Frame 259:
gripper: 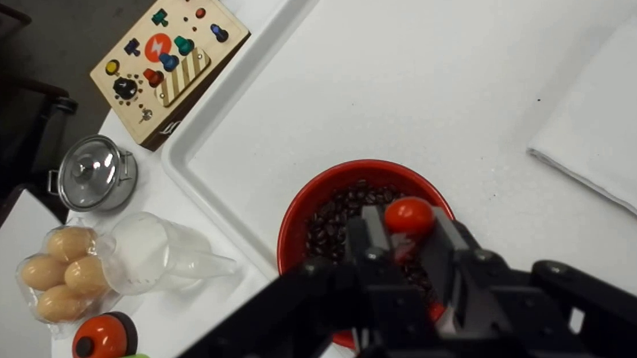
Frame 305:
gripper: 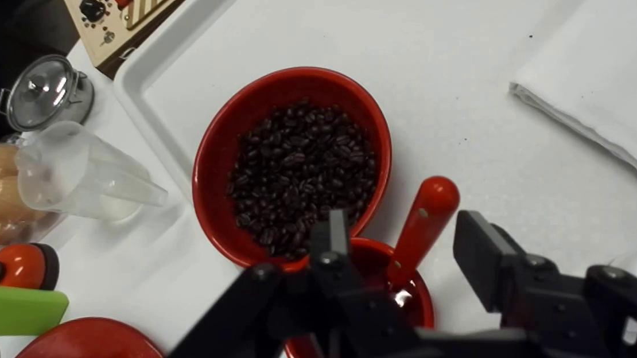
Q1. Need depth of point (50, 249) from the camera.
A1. ~0.446 m

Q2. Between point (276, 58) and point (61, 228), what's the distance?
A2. ~0.295 m

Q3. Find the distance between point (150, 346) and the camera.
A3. ~0.356 m

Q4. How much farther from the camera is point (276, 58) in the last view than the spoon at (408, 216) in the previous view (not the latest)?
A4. 0.266 m

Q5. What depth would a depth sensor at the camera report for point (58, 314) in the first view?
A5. ~0.462 m

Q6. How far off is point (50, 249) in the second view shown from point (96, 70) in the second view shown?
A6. ~0.219 m

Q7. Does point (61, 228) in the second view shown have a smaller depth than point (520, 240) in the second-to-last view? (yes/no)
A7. no

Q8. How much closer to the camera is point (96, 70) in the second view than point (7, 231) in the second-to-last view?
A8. 0.495 m

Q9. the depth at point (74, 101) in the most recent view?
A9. ~0.473 m

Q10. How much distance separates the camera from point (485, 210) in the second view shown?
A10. ~0.306 m

